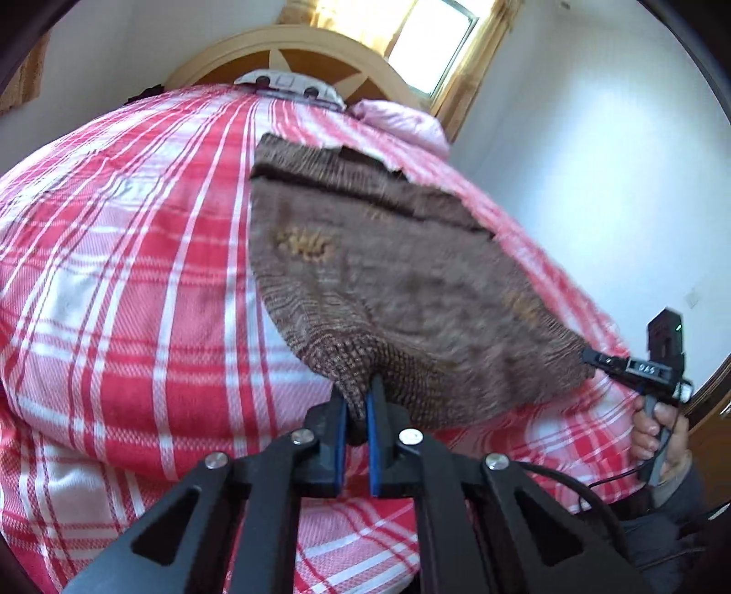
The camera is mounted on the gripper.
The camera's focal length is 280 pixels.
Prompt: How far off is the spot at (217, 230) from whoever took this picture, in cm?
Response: The spot at (217, 230) sits about 21.1 centimetres away.

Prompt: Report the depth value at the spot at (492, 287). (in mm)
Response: I'd say 317 millimetres.

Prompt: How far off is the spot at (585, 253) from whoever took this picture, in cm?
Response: It's 130.3 centimetres away.

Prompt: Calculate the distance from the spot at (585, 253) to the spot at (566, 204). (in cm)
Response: approx 38.4 centimetres

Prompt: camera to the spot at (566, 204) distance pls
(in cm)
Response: Roughly 141.9 centimetres.

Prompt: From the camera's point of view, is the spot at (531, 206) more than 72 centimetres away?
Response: Yes.

